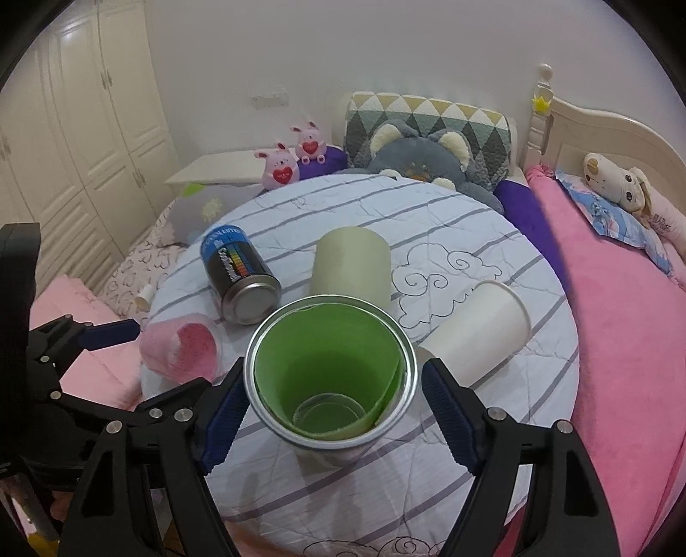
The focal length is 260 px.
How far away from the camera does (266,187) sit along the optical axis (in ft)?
2.341

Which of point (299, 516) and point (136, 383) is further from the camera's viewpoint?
point (136, 383)

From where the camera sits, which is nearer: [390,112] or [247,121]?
[390,112]

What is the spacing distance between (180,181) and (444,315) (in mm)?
1546

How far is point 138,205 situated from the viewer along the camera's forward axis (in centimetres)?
137.6

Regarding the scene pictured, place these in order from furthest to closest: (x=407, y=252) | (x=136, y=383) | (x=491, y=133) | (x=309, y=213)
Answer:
(x=491, y=133), (x=136, y=383), (x=309, y=213), (x=407, y=252)

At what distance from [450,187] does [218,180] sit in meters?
1.056

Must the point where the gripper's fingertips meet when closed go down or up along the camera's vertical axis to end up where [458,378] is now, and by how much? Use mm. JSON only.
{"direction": "down", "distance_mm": 24}

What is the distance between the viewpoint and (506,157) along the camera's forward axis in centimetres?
73.7

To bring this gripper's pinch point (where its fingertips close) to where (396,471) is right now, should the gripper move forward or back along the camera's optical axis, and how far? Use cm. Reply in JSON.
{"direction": "forward", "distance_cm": 3.6}

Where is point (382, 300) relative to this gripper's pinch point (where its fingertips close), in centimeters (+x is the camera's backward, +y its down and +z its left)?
(-8.5, -3.2, -3.4)

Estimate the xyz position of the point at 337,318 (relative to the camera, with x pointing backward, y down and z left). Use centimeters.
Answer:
(-11.9, 1.1, 0.0)

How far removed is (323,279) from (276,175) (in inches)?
22.90

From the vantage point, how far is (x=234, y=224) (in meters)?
0.391

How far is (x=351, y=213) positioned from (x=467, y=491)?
372 mm

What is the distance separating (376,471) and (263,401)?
0.135m

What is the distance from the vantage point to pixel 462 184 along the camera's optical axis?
758 mm

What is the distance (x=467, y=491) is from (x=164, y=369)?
266 millimetres

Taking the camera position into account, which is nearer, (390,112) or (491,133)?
(491,133)

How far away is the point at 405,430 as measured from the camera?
0.187m

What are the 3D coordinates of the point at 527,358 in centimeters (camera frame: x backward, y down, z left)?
(-20.9, 6.4, -18.8)

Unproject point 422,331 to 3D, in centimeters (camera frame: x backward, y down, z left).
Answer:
(-24.6, 3.6, -8.2)

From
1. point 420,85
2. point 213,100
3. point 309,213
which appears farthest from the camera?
point 213,100

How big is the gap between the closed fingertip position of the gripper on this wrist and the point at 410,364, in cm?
4.2

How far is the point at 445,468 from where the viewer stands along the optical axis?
0.524ft

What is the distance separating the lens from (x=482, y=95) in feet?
2.406

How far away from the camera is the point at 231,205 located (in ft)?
3.174
